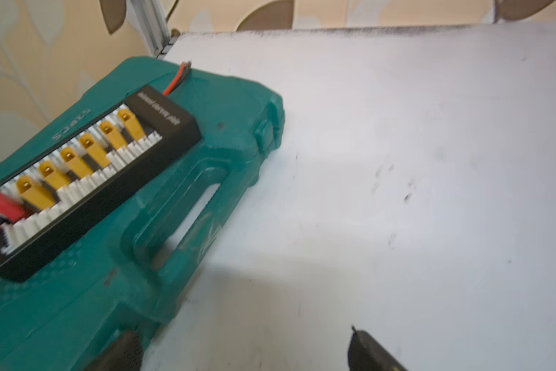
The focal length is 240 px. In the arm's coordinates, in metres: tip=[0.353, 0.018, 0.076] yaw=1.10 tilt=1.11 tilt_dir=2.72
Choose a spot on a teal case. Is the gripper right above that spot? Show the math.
Teal case: at (125, 215)
Where the gripper would land: (255, 362)
Gap right in the picture ≈ -0.078 m
Gap up in the picture ≈ 0.072 m
Picture right, in the arm's axes = (cos(yaw), sin(yaw)) = (cos(1.10), sin(1.10)) = (0.454, 0.891)
Picture up, in the arm's axes = (-sin(yaw), cos(yaw)) = (-0.891, 0.454)
Move = gap right × picture right + gap up × picture up = -0.078 × (0.454, 0.891) + 0.072 × (-0.891, 0.454) = (-0.100, -0.037) m
Target = tip + move = (0.353, 0.018) + (-0.100, -0.037) = (0.253, -0.019) m
Length of the move = √((-0.100)² + (-0.037)²) = 0.107 m
Lined up (within 0.02 m)? 0.107 ≥ 0.02, so no
